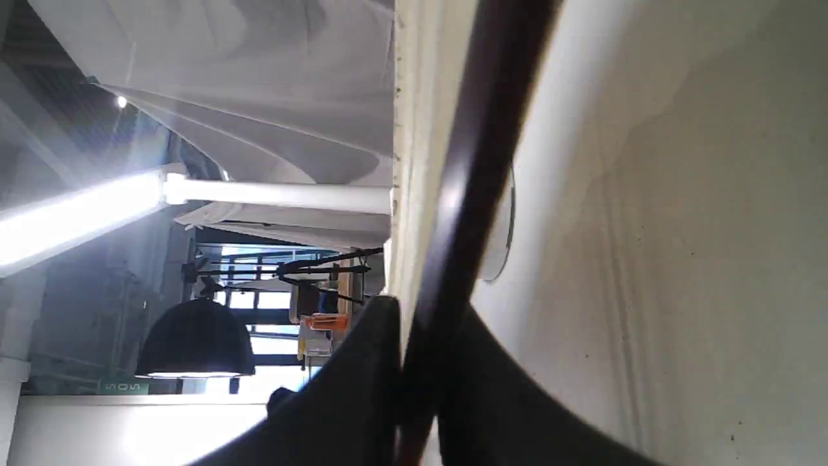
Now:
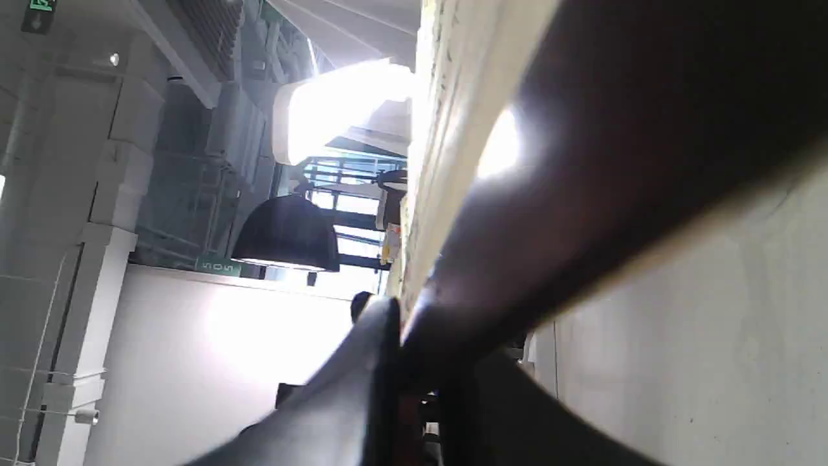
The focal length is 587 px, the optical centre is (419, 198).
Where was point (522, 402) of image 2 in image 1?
on the gripper
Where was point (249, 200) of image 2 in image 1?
[157, 310]
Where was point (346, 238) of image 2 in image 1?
[261, 336]
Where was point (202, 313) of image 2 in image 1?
[109, 440]
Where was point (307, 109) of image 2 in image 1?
[22, 229]
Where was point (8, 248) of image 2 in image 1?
out of view
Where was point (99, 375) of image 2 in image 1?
out of view
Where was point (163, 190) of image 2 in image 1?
[60, 311]
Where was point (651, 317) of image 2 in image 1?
hidden
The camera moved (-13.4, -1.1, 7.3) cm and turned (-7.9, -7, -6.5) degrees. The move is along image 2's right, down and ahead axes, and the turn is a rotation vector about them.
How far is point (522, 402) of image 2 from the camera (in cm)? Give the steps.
Match in image 1: it moves with the camera, so can't triangulate
Estimated depth: about 7.7 cm
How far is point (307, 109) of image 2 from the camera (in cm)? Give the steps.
Match in image 1: (22, 229)
Lens distortion: small
Without the rotation = (22, 229) rotated by (7.9, 7, 6.5) degrees = (120, 110)
Disparity in x = 120 - 307 = -187 px
Pixels from centre = 120 - 419 = -299 px
Depth = (focal length * move right - pixels from centre * move ahead) / disparity = (587 * (-13.4) - (-299) * 7.3) / (-187) = (-7865.8 - (-2182.7)) / (-187) = -5683.1 / (-187) = 30.4 cm
